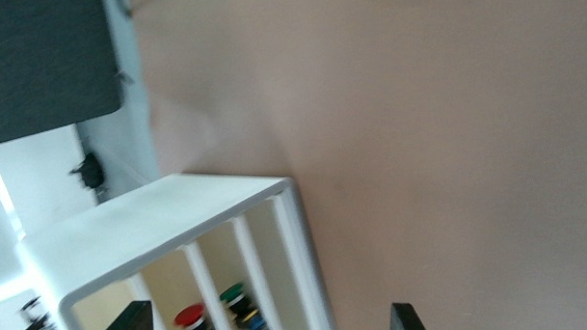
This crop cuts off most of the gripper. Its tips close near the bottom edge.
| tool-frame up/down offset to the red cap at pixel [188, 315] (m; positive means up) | -0.142 |
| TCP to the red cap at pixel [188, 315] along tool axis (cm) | 31.6 |
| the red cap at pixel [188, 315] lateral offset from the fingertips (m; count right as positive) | -0.123 |
